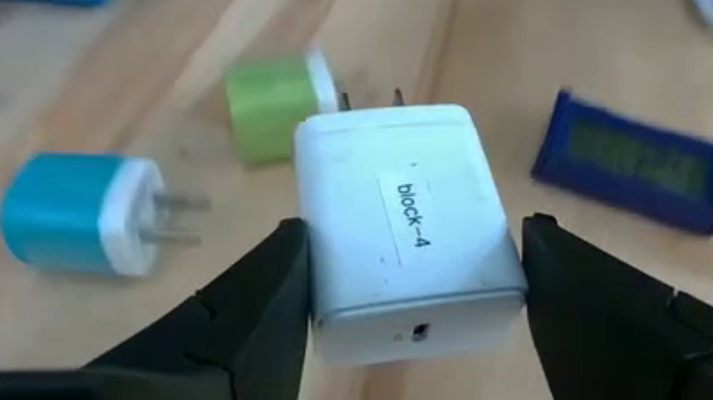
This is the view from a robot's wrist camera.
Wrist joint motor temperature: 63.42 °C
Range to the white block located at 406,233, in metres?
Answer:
0.103
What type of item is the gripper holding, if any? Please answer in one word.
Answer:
Charger
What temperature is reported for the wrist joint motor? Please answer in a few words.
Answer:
63.42 °C
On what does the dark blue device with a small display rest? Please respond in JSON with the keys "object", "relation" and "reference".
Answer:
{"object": "dark blue device with a small display", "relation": "on", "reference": "wooden surface"}
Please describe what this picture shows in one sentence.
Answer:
A black gripper holds a white plug-in charger labelled "block-4" above a wooden surface on which a teal-and-white plug, a green-and-white plug-like object and a dark blue device with a display are lying.
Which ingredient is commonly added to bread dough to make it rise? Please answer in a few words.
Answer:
Yeast
